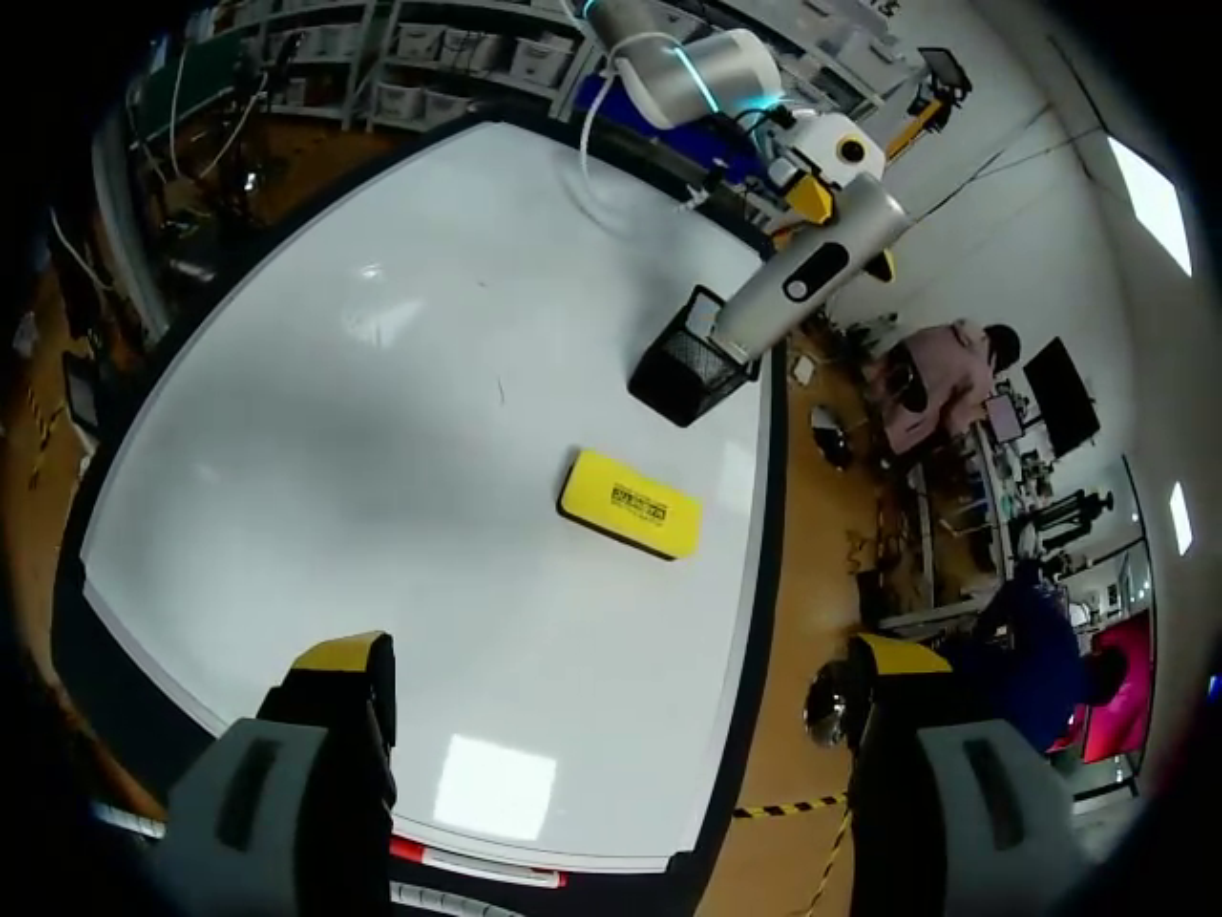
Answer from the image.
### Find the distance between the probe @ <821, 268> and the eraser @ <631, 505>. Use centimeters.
About 22.0 centimeters.

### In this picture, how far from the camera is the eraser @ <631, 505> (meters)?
Somewhere near 0.298 meters.

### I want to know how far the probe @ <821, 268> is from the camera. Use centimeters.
22.4 centimeters, roughly.

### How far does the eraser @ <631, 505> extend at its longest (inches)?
That's around 4.5 inches.

